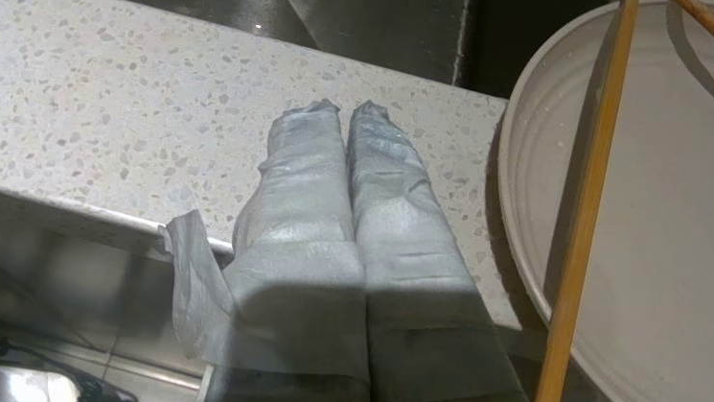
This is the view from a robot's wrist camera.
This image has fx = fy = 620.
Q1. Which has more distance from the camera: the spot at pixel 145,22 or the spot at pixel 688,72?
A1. The spot at pixel 688,72 is farther.

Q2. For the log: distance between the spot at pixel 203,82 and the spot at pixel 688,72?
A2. Roughly 21 cm in a straight line.

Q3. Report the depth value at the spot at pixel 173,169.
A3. I'd estimate 22 cm.

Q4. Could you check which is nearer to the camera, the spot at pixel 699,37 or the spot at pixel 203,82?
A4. The spot at pixel 203,82 is in front.

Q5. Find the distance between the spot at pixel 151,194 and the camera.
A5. I'd say 21 cm.

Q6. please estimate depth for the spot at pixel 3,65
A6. I'd say 22 cm.

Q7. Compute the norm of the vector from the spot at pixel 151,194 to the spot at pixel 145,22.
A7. That's roughly 8 cm.

